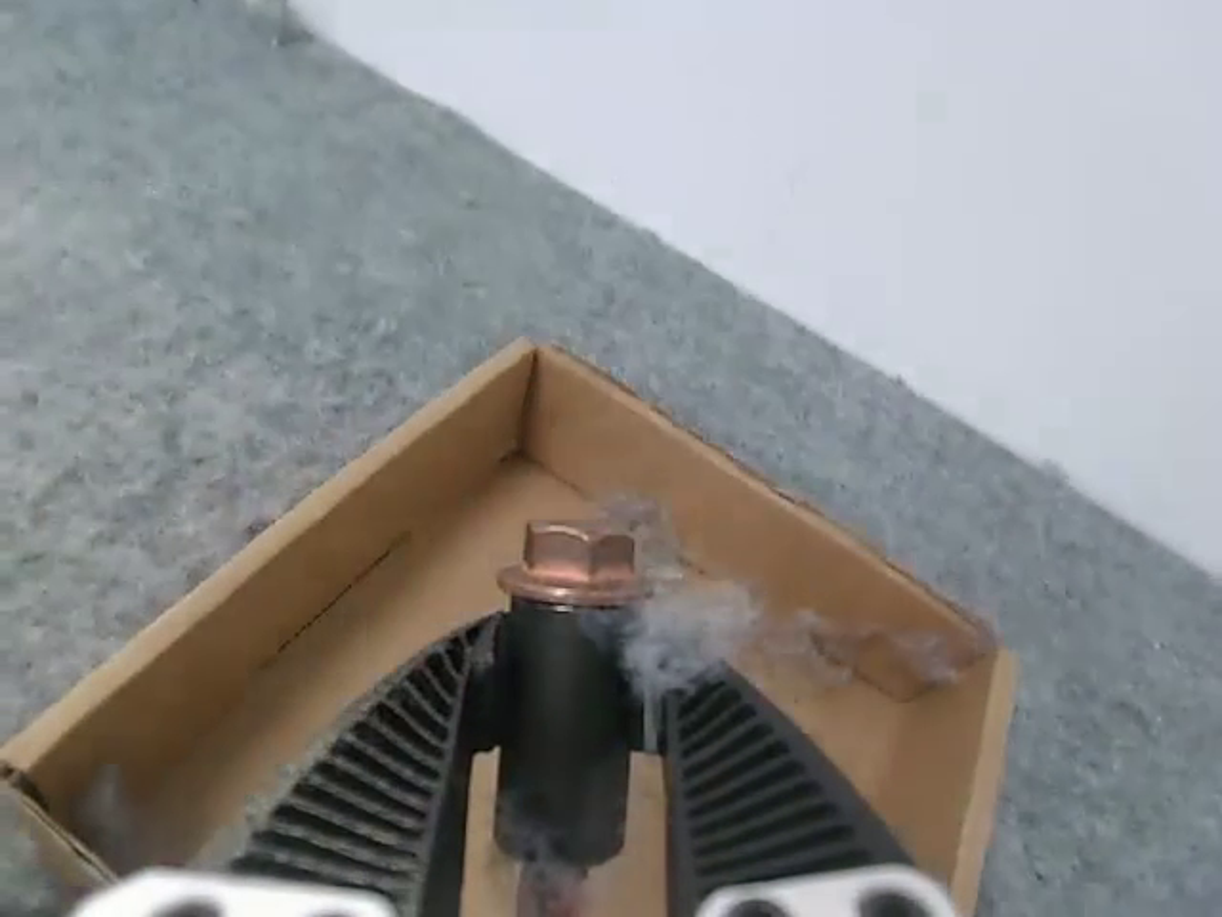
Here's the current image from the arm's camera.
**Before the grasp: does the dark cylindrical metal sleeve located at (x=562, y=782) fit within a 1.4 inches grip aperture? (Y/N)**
Y

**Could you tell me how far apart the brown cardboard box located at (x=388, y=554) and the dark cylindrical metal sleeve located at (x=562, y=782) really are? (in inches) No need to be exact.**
roughly 6 inches

